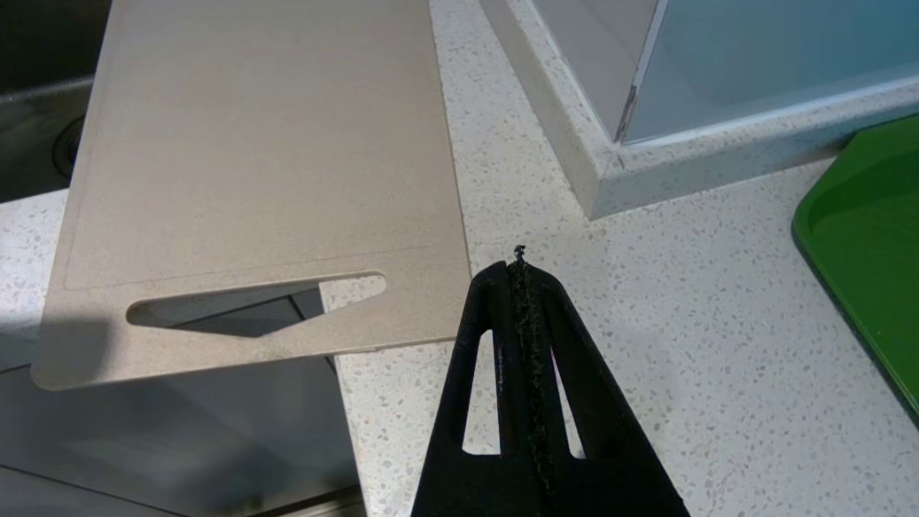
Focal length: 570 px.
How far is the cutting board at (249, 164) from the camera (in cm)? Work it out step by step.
Real size ≈ 25.4 cm
Edges: (72, 186), (448, 140)
Apparent size = √((448 - 72)² + (186 - 140)²) = 379 px
Depth = focal length × real size / apparent size = 570 × 25.4 / 379 = 38.2 cm
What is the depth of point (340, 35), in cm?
43.0
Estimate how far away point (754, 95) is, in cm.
31.7
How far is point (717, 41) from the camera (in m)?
0.270
